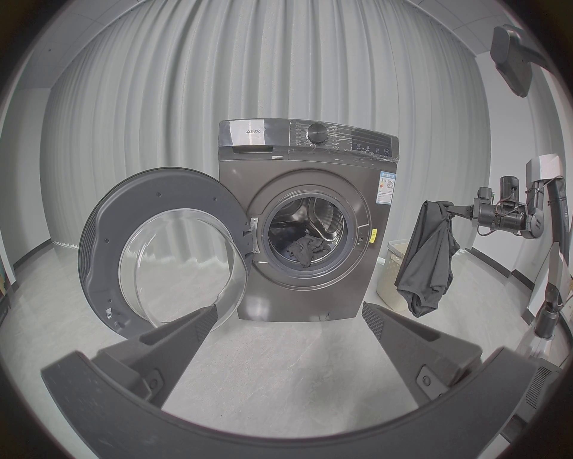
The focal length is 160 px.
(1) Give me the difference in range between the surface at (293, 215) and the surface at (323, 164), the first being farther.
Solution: 0.371 meters
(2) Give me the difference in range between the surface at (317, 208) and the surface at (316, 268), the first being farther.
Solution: 0.202 meters
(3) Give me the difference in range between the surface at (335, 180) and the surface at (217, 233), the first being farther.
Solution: 0.090 meters
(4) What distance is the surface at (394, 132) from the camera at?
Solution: 0.854 meters
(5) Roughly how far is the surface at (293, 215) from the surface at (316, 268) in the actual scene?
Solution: 0.324 meters
